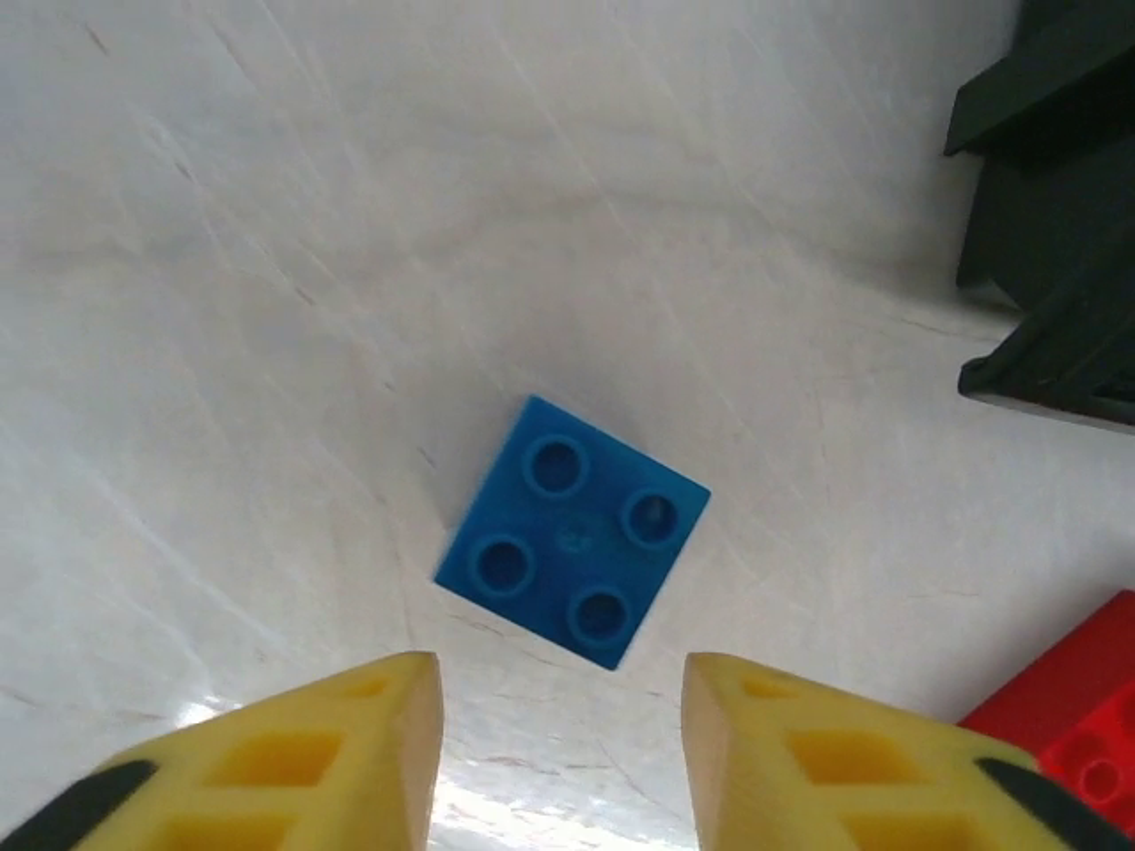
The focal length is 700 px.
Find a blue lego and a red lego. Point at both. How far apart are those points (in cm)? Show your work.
Blue lego: at (573, 532), depth ≈ 10.5 cm
Red lego: at (1066, 710), depth ≈ 13.9 cm
Difference across the image ≈ 10.8 cm
Depth difference = 13.9 - 10.5 = 3.4 cm
Total distance = √(difference across the image² + depth difference²) = √(10.8² + 3.4²) = 11.3 cm
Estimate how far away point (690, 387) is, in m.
0.144
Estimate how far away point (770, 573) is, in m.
0.147
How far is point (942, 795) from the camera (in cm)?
5.7
